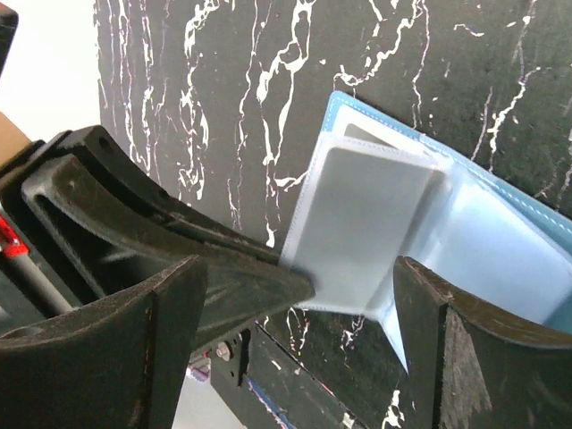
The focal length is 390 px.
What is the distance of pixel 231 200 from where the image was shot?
31.8 centimetres

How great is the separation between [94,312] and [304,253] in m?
0.105

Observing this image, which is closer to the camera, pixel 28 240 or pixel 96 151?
pixel 28 240

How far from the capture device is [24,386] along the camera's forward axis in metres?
0.059

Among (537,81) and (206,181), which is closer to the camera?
(537,81)

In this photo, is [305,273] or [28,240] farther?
[305,273]

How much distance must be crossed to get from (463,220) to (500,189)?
2.0 centimetres

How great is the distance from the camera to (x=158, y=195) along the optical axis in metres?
0.179

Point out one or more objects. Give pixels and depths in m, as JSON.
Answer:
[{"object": "card holder", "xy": [528, 259], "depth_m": 0.135}, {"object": "credit card", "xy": [358, 210], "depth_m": 0.176}]

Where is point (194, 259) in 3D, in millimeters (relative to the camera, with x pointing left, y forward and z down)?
(32, 139, 16)

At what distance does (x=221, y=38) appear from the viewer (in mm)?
290

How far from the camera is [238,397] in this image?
0.378m

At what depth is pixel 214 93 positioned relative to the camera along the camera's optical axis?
1.021 feet

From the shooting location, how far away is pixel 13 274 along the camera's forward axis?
0.448ft

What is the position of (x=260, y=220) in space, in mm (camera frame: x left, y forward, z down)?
(18, 292, 4)

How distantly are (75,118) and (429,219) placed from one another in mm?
533

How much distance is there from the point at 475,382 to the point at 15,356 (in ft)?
0.251

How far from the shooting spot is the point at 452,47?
159 millimetres
